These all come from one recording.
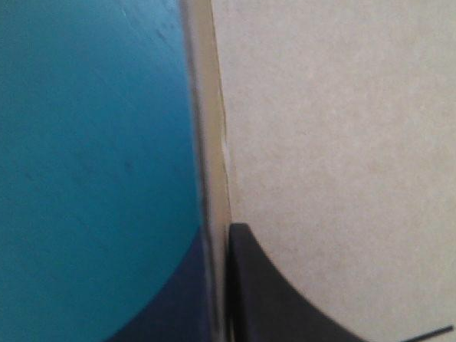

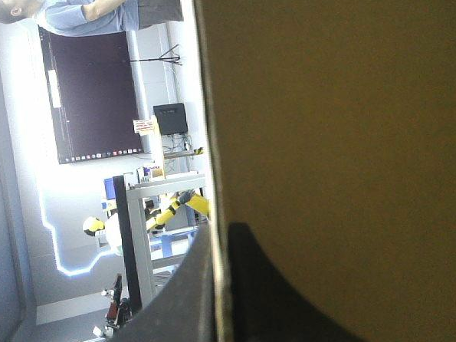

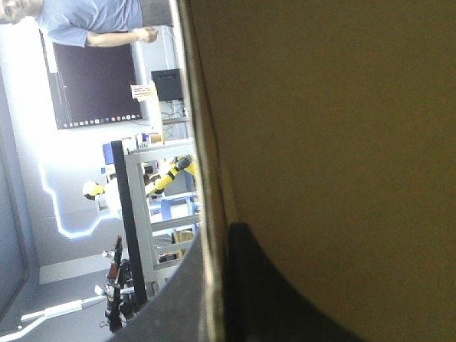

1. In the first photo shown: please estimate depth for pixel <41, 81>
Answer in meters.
0.266 m
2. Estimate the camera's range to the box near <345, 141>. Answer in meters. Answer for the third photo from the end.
0.229 m
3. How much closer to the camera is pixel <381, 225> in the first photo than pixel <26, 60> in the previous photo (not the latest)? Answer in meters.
4.868 m
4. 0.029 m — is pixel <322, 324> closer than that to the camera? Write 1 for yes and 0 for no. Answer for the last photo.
0
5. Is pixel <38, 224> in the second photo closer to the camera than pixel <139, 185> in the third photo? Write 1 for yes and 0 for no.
0
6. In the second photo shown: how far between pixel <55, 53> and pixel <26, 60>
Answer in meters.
0.390 m
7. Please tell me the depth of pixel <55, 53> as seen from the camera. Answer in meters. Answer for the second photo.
5.160 m
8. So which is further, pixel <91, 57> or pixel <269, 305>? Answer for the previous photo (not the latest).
pixel <91, 57>
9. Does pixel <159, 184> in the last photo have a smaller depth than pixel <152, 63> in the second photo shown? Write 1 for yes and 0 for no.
1
